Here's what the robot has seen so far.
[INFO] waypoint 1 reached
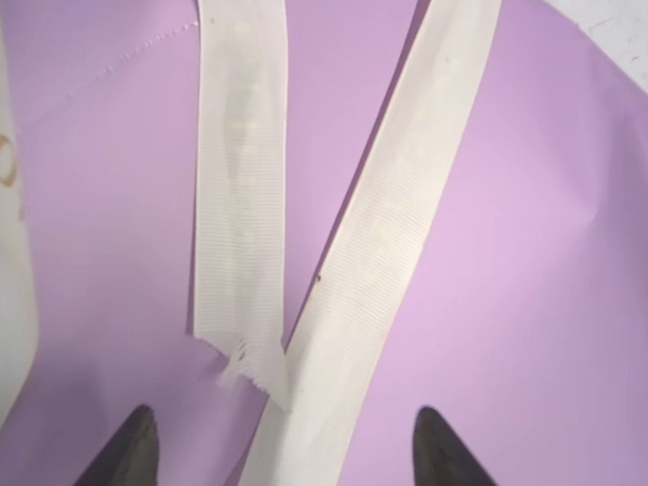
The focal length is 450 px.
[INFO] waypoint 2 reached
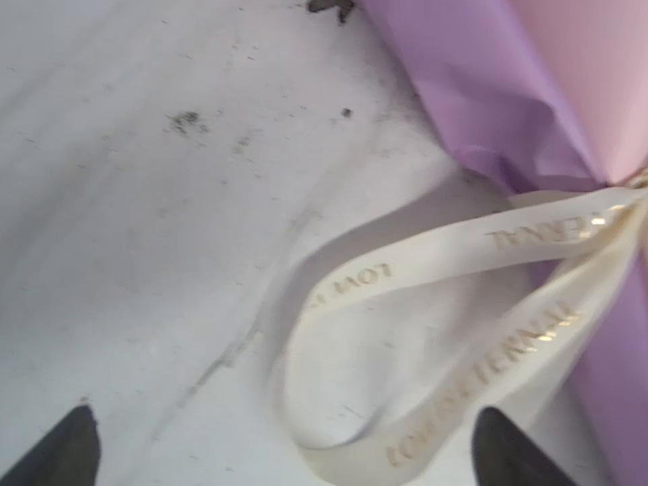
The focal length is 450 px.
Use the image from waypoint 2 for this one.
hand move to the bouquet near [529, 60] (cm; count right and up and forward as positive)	[+10.9, +4.1, +13.9]
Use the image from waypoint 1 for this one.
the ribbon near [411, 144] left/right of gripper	right
